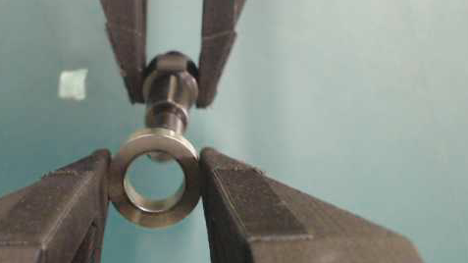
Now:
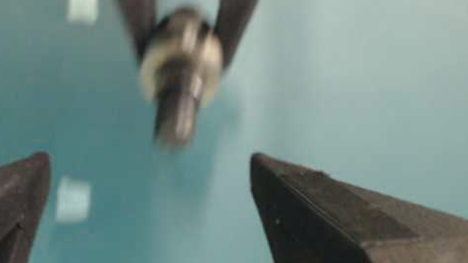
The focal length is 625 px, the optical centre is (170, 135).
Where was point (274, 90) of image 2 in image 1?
[254, 145]
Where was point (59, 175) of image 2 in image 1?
hidden
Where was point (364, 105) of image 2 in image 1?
[339, 158]
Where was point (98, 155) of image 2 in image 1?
hidden
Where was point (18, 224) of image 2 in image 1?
on the gripper
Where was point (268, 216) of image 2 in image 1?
on the gripper
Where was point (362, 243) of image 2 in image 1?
on the gripper
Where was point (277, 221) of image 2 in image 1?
on the gripper
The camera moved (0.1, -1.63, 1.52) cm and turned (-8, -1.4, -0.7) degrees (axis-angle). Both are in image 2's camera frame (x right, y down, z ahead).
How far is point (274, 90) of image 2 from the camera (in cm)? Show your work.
In image 1: (254, 145)
Lens distortion: small
With the camera's turn undone = (254, 145) rotated by (8, 1.4, 0.7) degrees = (271, 58)
Parallax in y = 58 - 90 = -32 px
Pixels from centre = 58 - 135 = -77 px
Depth = (focal length * move down - pixels from centre * move ahead) / parallax = (625 * (-1.63) - (-77) * 1.52) / (-32) = (-1018.75 - (-117.04)) / (-32) = -901.71 / (-32) = 28.2 cm
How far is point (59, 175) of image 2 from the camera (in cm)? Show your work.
In image 1: hidden, so can't triangulate
Estimated depth ≈ 25.8 cm
